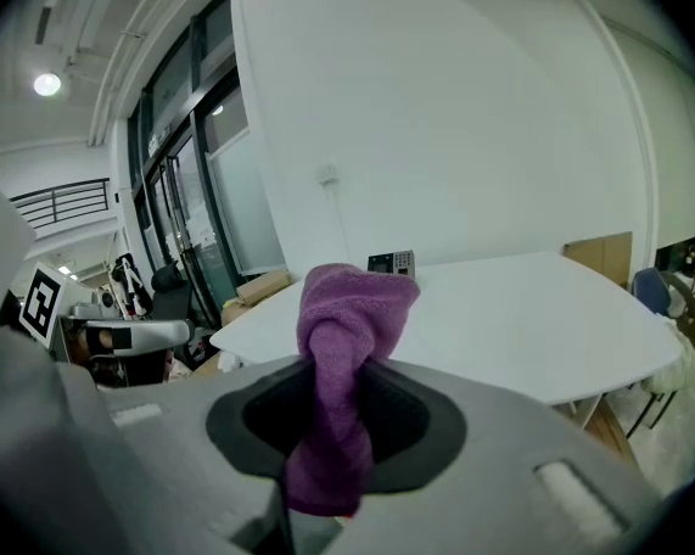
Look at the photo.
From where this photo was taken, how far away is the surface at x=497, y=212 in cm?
64.8
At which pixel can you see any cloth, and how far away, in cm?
x=348, y=335, 9.9 centimetres
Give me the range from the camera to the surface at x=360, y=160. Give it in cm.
73.7
